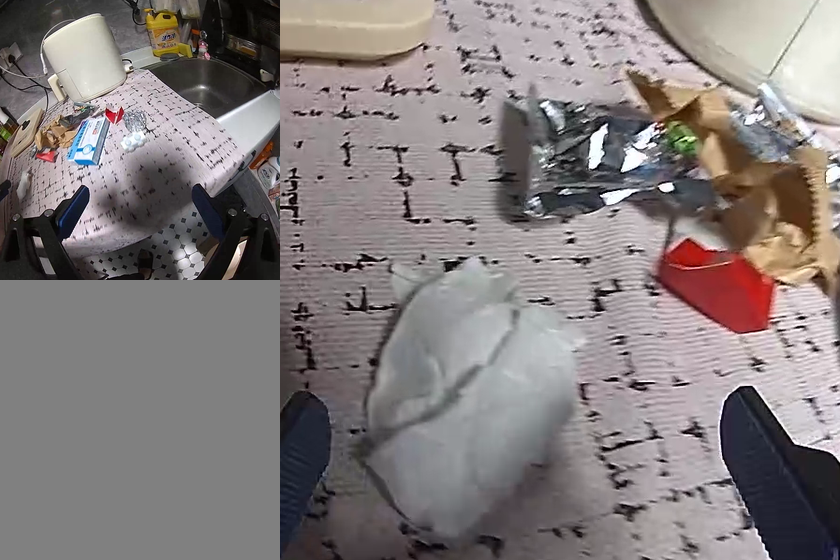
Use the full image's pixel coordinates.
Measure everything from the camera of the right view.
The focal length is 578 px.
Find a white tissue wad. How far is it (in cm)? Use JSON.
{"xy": [471, 397], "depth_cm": 16.9}
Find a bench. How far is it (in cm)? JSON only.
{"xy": [298, 224], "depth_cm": 19.9}
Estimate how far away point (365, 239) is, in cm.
20.4
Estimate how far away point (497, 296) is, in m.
0.20
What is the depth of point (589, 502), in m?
0.17
